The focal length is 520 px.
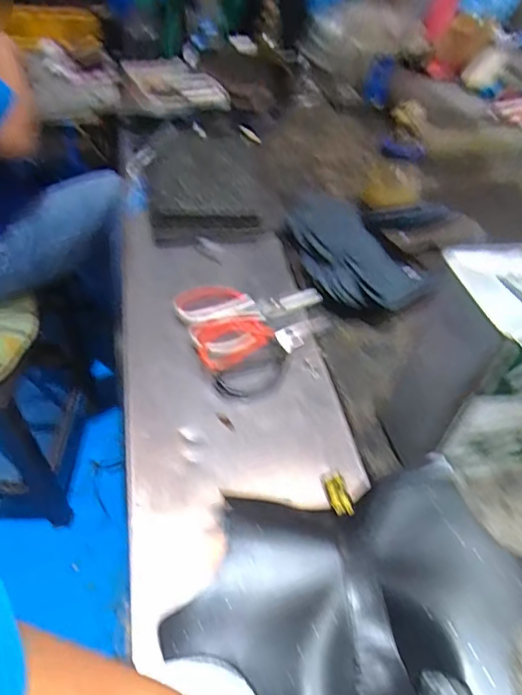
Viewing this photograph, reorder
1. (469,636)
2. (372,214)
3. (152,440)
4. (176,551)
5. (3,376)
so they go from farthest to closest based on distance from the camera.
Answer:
(3,376) > (372,214) > (152,440) > (176,551) > (469,636)

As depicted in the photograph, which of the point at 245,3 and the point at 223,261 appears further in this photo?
the point at 245,3

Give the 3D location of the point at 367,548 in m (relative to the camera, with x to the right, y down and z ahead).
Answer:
(0.096, 0.182, 0.459)

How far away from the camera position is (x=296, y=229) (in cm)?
80.2

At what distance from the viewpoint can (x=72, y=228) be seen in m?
0.97

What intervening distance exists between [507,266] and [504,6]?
4.257 feet

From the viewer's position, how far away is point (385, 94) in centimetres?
125.9

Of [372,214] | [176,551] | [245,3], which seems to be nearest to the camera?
[176,551]

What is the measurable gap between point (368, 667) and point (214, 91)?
109.0 centimetres

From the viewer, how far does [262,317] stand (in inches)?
27.00

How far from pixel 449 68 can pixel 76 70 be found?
0.88 meters

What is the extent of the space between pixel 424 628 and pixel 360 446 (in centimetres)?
20.3

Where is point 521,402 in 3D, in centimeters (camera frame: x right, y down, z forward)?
(22.8, 4.9, 45.8)

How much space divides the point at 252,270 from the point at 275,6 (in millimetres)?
761

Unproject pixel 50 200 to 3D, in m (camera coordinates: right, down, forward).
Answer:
(-0.388, -0.270, 0.957)

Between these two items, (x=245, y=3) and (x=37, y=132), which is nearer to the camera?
(x=37, y=132)

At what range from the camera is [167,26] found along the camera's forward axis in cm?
115.5

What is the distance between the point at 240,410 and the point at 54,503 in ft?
3.13

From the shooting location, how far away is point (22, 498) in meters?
1.32

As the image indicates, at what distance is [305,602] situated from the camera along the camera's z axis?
0.43 m

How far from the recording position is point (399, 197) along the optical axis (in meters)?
0.88

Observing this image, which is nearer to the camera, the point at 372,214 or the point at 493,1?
the point at 372,214

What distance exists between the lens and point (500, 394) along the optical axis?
44.4cm
